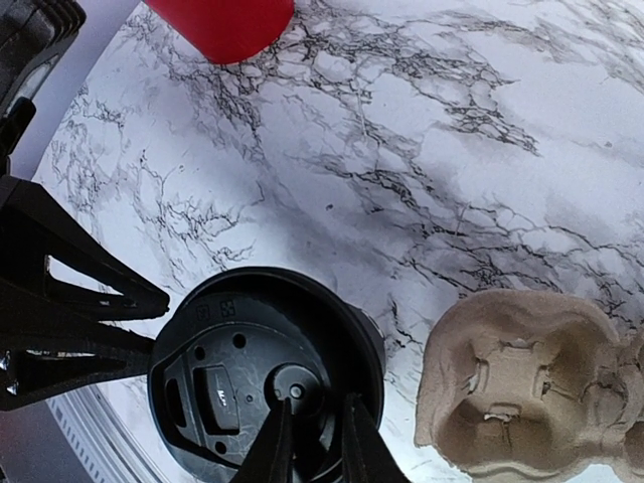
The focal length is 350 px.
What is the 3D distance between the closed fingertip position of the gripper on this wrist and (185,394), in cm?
4.7

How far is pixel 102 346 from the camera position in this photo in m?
0.098

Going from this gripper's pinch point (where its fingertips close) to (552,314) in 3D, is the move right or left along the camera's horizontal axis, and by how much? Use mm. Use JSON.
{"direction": "right", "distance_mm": 110}

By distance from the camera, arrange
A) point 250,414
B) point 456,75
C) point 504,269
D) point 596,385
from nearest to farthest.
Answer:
point 250,414
point 596,385
point 504,269
point 456,75

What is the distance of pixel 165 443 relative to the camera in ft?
0.336

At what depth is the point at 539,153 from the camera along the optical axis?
0.186 meters

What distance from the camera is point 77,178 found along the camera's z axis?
0.357 m

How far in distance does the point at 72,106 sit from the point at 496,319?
0.567 m

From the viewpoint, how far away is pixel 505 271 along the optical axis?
0.604 feet

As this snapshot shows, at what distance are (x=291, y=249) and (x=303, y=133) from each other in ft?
0.281

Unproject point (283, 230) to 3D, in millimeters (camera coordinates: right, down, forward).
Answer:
(-21, -5, 240)

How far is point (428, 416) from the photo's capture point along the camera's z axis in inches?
5.76

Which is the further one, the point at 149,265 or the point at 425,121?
the point at 149,265

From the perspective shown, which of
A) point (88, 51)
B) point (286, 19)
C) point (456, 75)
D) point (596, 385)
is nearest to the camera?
point (596, 385)

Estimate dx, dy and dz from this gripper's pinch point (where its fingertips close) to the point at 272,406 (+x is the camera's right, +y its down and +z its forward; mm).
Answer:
(-14, -1, 3)

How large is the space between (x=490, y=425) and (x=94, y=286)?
0.366 meters

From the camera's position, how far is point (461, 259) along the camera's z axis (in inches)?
7.68

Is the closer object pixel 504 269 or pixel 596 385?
pixel 596 385

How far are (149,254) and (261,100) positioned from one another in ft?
0.538

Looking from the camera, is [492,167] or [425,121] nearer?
[492,167]

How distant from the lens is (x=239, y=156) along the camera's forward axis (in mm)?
265

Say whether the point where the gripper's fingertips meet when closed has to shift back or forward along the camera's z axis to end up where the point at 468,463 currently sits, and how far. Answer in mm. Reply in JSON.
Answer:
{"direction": "forward", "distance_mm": 44}

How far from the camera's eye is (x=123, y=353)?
10.5cm

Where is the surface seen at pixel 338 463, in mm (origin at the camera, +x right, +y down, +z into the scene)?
(7, 65, 86)

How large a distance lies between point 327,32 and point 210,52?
108 mm

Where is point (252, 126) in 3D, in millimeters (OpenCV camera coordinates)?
(-50, -90, 266)

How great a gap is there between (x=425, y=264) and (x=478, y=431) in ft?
0.344
